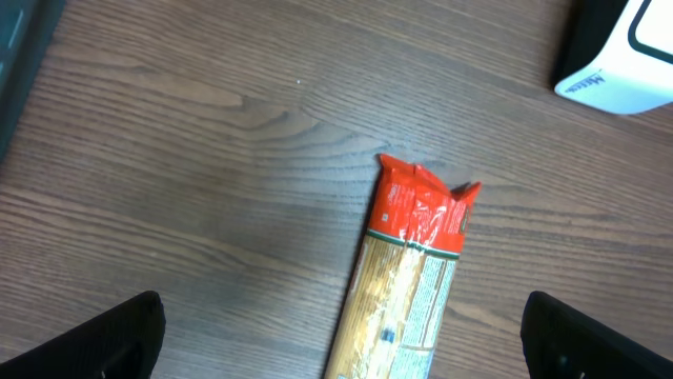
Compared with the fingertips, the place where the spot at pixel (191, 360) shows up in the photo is lower.
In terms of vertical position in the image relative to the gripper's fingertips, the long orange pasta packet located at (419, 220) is further up.
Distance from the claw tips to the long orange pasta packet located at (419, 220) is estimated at 19.1 cm.
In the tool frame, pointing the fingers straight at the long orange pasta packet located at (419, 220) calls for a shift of 6.6 cm right and 7.0 cm down.
